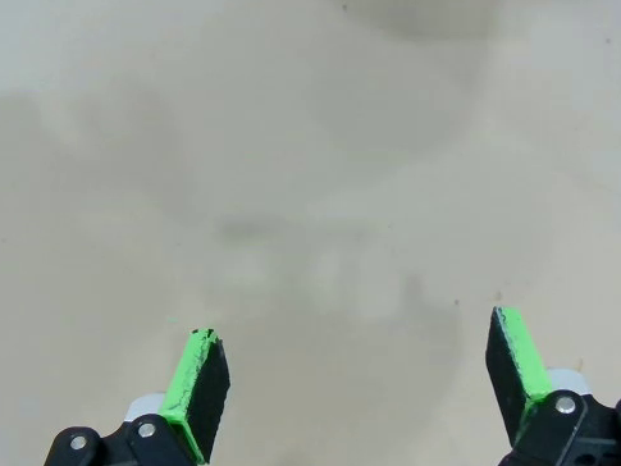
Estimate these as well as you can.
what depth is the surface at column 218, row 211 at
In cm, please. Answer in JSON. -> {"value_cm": 25.0}
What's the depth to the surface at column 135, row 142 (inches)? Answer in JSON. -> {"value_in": 9.8}
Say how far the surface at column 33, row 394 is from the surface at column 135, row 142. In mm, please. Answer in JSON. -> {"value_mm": 165}
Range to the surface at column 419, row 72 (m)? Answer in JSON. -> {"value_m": 0.265}
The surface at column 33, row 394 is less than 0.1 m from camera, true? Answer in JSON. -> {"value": false}
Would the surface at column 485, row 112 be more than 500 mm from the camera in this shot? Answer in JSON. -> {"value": false}
